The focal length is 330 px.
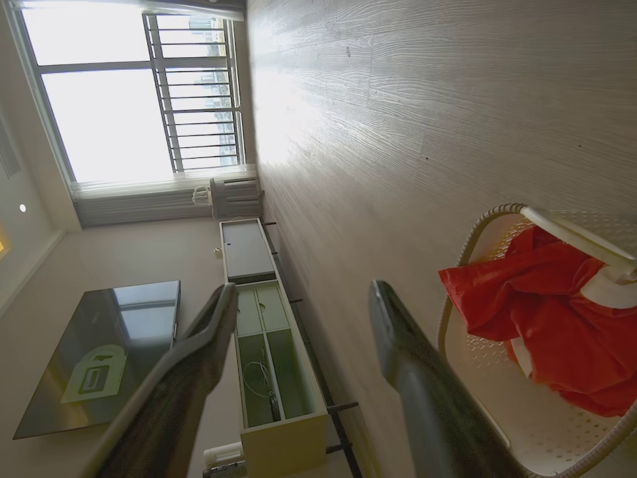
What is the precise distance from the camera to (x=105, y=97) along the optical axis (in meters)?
3.35

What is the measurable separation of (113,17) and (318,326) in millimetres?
3558

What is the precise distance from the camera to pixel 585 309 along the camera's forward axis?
340mm

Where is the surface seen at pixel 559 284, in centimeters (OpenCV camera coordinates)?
(25.5, 4.8, 35.8)

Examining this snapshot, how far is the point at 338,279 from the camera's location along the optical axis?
1462mm

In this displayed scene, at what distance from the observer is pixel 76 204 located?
3534mm

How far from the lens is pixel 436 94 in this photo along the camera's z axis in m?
0.66

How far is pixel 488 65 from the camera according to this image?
1.736ft

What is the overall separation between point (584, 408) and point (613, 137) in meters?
0.31

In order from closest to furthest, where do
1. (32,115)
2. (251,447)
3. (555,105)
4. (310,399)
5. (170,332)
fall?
(555,105)
(251,447)
(310,399)
(170,332)
(32,115)

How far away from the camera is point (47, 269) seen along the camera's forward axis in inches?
117.57

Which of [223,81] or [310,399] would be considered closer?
[310,399]

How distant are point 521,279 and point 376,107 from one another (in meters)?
0.67

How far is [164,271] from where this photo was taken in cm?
284.5

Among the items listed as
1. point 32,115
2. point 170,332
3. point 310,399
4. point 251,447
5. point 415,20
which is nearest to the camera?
point 415,20

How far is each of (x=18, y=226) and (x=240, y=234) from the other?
2382mm

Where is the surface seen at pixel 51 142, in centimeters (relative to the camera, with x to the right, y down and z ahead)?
(-279.6, -101.3, 321.3)

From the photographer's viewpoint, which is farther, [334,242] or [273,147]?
[273,147]

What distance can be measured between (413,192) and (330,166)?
61.2 cm

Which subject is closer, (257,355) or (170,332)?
(257,355)

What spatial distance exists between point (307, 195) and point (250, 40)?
202.8 cm

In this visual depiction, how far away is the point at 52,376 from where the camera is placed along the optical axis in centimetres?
183.3

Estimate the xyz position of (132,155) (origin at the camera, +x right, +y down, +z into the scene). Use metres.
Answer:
(-2.158, -0.966, 3.659)
